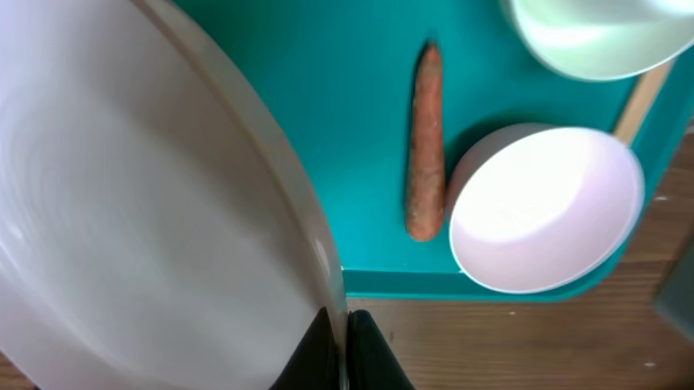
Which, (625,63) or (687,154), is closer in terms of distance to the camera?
(625,63)

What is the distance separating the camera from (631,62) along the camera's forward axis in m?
0.19

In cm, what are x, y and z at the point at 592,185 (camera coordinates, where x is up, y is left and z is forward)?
(0.7, -17.3, 26.6)

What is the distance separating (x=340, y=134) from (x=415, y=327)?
0.645ft

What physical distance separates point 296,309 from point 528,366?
35.7 centimetres

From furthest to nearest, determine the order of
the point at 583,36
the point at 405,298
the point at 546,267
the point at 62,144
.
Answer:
1. the point at 405,298
2. the point at 546,267
3. the point at 583,36
4. the point at 62,144

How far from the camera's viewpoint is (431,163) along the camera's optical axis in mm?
244

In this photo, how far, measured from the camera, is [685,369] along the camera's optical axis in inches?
15.47

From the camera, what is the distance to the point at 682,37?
0.608 ft

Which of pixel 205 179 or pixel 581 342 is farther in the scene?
pixel 581 342

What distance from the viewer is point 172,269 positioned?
0.392 feet

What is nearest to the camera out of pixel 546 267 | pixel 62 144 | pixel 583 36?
pixel 62 144

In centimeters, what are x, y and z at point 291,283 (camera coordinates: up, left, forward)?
(-2.6, 1.6, 11.2)

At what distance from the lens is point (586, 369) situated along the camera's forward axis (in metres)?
0.39

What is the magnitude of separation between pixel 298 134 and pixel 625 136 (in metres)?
0.23

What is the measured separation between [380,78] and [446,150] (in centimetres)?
6.9

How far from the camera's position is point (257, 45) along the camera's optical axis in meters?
0.23

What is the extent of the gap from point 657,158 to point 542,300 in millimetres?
146

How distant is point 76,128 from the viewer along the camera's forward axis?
0.357 ft

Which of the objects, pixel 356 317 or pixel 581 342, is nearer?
pixel 356 317

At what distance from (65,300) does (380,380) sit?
0.13 meters

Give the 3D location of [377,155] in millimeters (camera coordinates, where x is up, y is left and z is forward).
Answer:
(27, -21, 263)

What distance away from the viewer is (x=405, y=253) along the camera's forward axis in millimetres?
305
